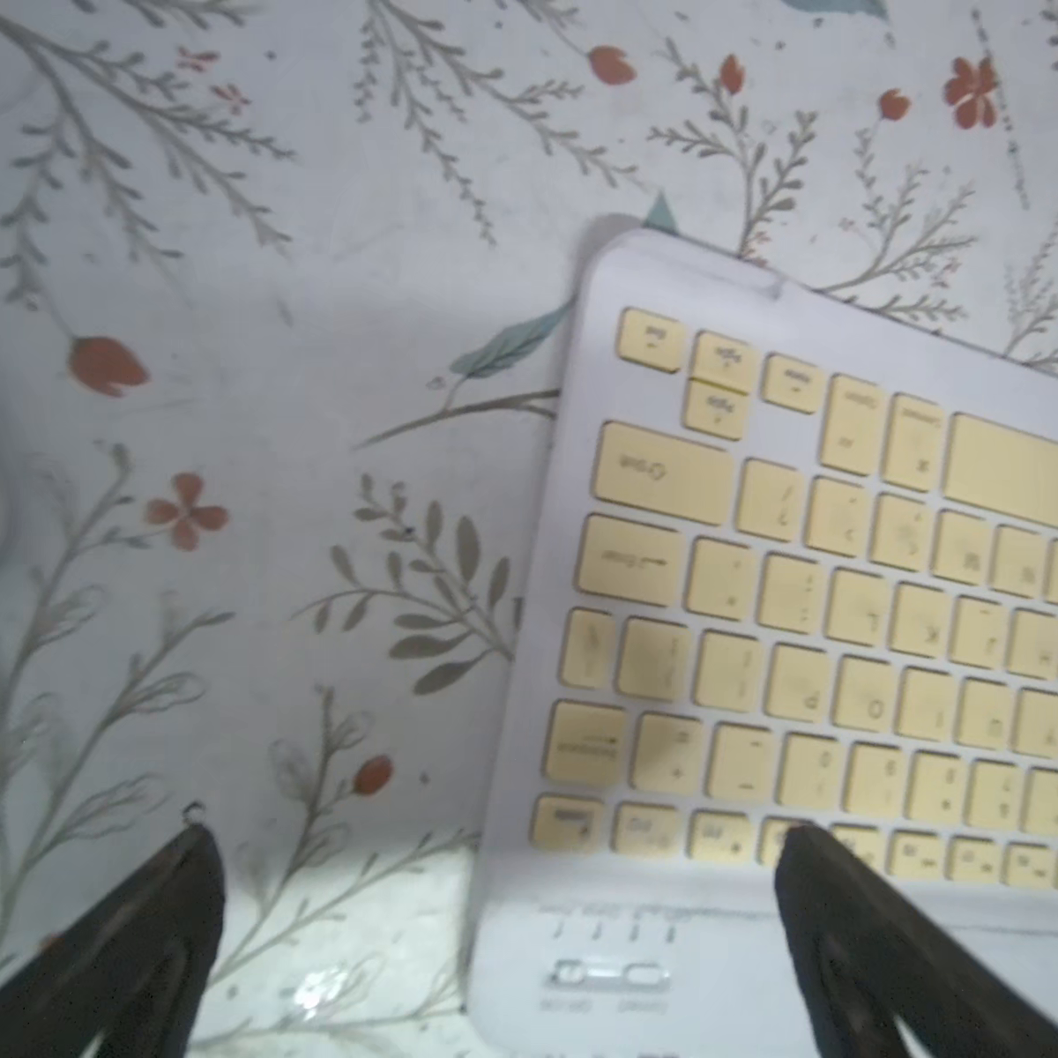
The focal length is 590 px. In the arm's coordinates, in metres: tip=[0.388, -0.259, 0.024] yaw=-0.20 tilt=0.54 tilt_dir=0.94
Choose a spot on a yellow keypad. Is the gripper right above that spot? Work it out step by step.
Yellow keypad: pixel (732, 655)
Where the gripper would land: (505, 817)
Error right in the image: about 0.046 m
Error up in the image: about 0.026 m
Image right, in the arm's axes = (cos(yaw), sin(yaw)) = (cos(-0.20), sin(-0.20)) = (0.980, -0.199)
Image up, in the arm's axes = (-sin(yaw), cos(yaw)) = (0.199, 0.980)
Move = error right * image right + error up * image up = 0.046 * (0.980, -0.199) + 0.026 * (0.199, 0.980) = (0.050, 0.016) m
New position = tip + move = (0.388, -0.259) + (0.050, 0.016) = (0.438, -0.243) m
Length of the move = sqrt(0.050^2 + 0.016^2) = 0.052 m
Lined up (within 0.02 m)? 0.052 >= 0.02, so no
